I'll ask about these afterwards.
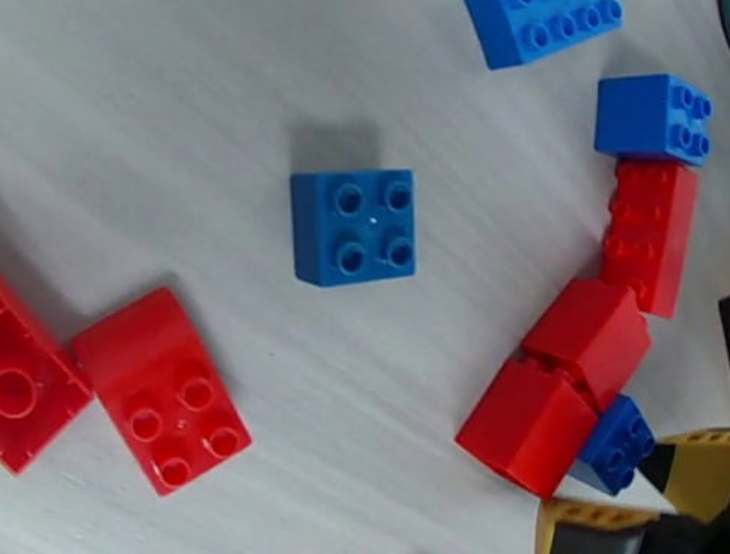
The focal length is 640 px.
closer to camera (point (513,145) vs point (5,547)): Point (5,547)
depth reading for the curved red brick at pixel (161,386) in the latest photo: 15.8 centimetres
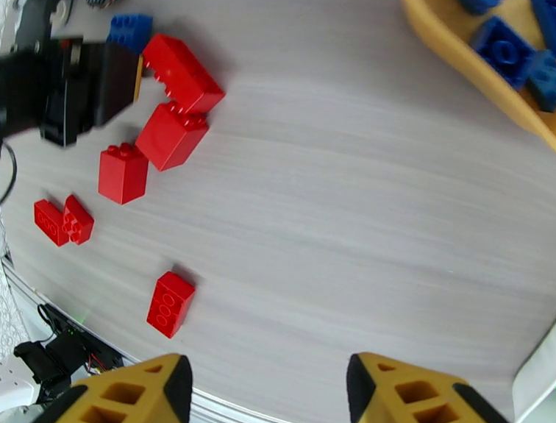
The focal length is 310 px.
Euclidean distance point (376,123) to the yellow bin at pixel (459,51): 8.6 centimetres
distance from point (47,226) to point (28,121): 22.9 centimetres
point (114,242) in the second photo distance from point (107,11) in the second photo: 24.0 centimetres
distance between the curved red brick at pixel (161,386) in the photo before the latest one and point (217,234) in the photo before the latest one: 4.8 centimetres
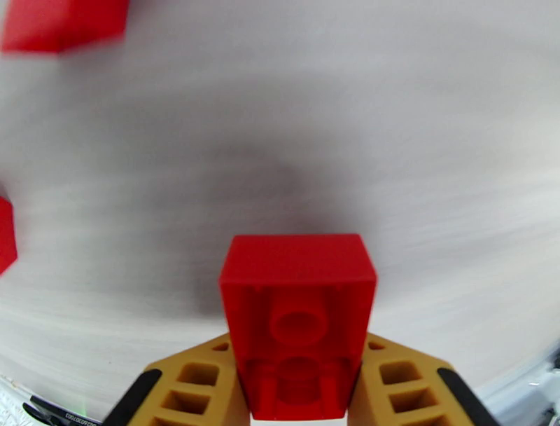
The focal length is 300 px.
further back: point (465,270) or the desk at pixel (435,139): Point (465,270)
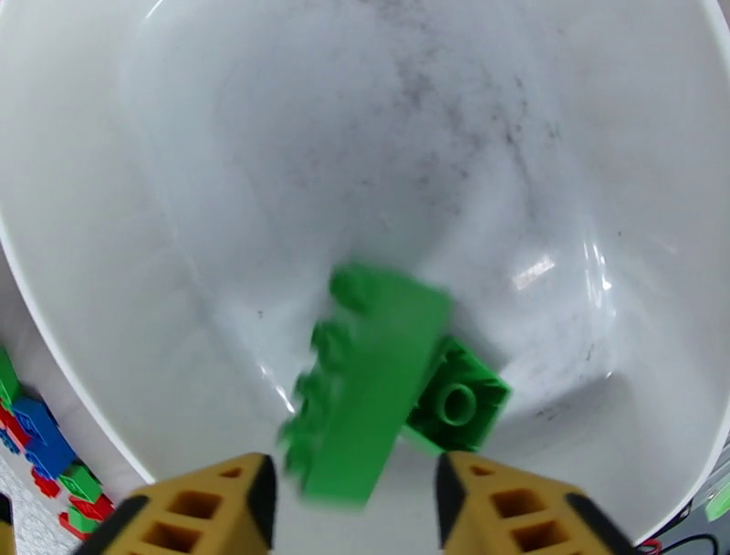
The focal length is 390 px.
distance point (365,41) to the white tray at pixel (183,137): 6.8 centimetres
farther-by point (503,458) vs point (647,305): 4.2 centimetres
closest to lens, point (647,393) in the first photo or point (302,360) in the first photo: Point (302,360) in the first photo
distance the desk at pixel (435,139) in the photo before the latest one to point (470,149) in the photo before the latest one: 1.7 centimetres
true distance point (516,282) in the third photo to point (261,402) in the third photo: 13.5 centimetres
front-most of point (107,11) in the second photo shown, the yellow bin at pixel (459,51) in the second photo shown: The yellow bin at pixel (459,51) in the second photo shown
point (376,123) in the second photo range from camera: 18.6 centimetres
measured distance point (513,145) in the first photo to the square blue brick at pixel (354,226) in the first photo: 8.8 centimetres
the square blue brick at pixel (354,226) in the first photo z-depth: 18.0 centimetres
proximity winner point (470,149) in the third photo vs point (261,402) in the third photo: Point (261,402) in the third photo
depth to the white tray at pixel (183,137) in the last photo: 11.3 centimetres
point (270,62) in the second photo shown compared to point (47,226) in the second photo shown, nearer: Point (270,62) in the second photo shown
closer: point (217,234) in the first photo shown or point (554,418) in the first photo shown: Point (217,234) in the first photo shown
